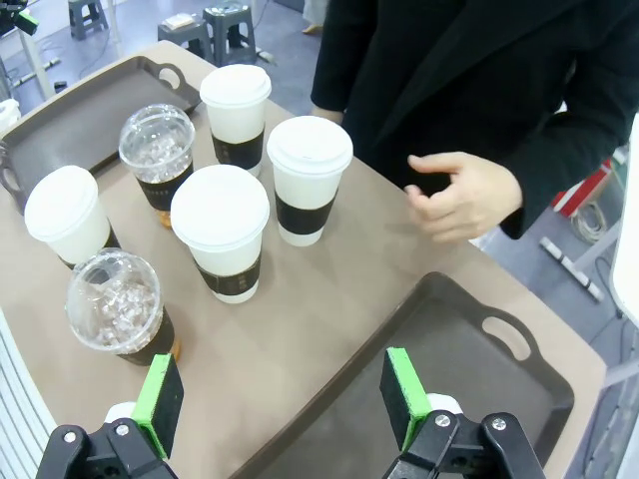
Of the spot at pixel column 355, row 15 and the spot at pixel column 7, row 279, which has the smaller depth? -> spot at pixel column 7, row 279
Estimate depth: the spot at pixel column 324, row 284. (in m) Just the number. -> 0.462
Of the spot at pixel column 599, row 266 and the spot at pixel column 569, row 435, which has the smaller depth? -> spot at pixel column 569, row 435
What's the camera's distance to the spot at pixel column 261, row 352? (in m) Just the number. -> 0.406
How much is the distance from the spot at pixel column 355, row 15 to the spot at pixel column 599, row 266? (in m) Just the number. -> 2.247
